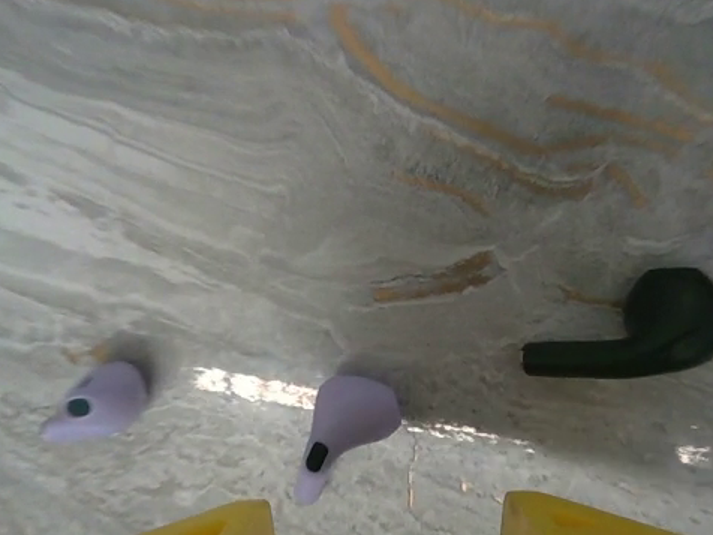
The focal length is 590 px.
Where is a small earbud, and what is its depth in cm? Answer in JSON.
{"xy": [107, 399], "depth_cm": 11.6}
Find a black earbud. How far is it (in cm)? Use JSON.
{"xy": [673, 315], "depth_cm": 9.0}
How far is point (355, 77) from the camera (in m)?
0.101
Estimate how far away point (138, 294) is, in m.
0.123
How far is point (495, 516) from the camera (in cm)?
11.6
